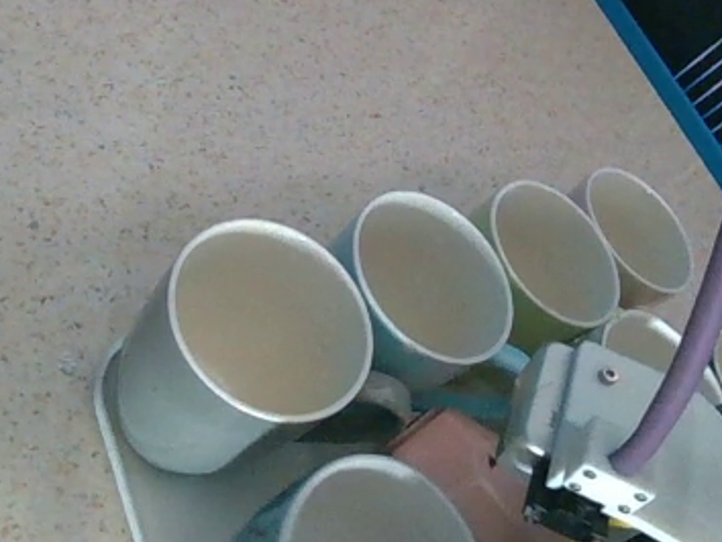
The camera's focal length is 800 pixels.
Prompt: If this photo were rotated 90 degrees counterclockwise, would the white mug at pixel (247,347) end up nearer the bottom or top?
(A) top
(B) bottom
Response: B

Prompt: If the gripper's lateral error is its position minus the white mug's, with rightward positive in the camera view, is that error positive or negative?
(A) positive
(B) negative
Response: A

